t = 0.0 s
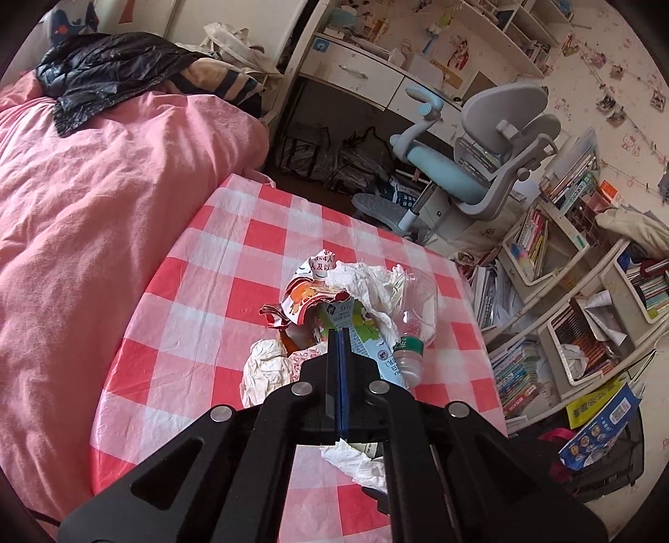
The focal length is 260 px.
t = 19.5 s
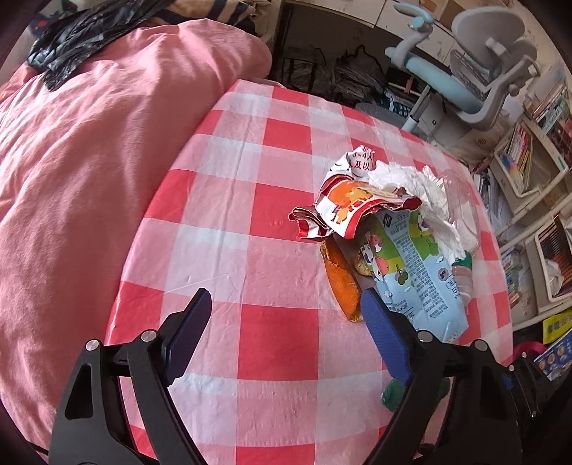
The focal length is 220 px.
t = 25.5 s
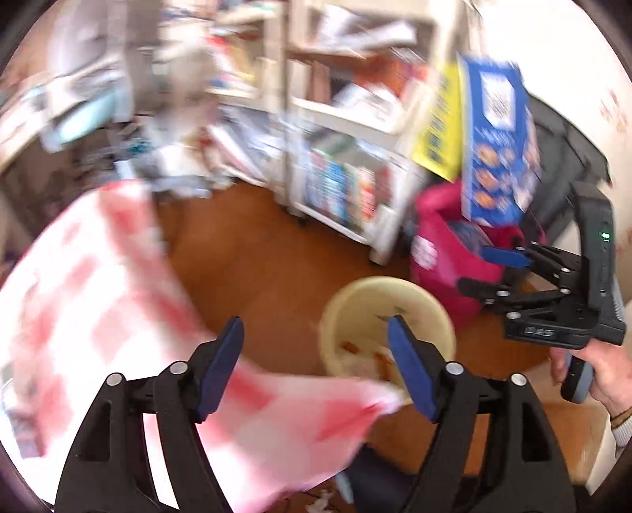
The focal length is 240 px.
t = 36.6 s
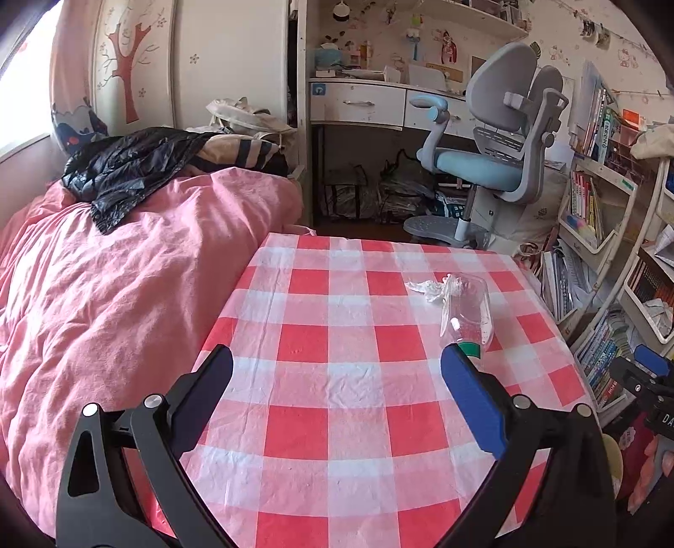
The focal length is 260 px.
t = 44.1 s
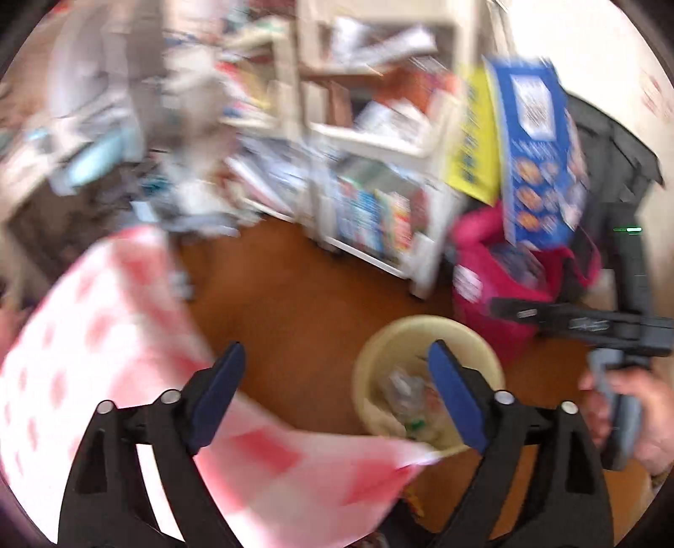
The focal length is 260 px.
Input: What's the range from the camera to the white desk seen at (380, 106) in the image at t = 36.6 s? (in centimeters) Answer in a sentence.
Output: I'd say 92.2 centimetres.
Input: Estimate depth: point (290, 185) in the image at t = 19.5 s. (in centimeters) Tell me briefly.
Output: About 20.4 centimetres.
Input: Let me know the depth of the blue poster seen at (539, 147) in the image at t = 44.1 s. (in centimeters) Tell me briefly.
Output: 20.7 centimetres from the camera.
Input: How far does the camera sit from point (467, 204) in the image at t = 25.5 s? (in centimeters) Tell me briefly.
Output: About 33.2 centimetres from the camera.
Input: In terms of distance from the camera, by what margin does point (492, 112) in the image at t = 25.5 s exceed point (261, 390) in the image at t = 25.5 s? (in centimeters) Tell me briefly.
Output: Roughly 3.0 centimetres.
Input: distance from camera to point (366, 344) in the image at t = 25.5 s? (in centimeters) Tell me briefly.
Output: 49.6 centimetres or so.
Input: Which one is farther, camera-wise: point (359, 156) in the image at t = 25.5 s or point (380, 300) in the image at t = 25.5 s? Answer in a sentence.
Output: Point (359, 156) in the image at t = 25.5 s is the more distant one.
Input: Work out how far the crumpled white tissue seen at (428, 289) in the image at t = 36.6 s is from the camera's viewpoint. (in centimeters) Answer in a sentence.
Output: It's 36.1 centimetres away.
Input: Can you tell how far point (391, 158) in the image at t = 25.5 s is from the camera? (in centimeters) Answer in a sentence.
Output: Its depth is about 67.2 centimetres.
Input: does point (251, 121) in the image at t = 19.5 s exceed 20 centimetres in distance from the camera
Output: Yes
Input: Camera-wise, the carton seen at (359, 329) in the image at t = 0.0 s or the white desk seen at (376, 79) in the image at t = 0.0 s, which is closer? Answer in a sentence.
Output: That would be the carton.
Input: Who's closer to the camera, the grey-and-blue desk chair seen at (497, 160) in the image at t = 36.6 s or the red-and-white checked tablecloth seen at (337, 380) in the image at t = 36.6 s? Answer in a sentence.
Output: Pretty sure it's the red-and-white checked tablecloth.
